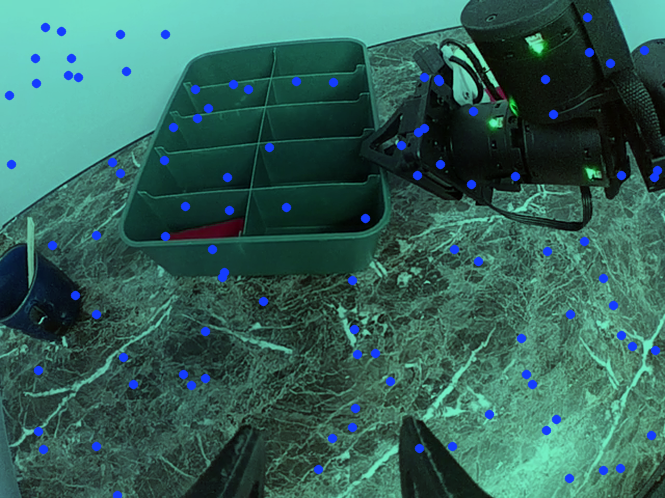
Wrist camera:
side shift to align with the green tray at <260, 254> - left by 5 cm
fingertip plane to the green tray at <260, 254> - 20 cm
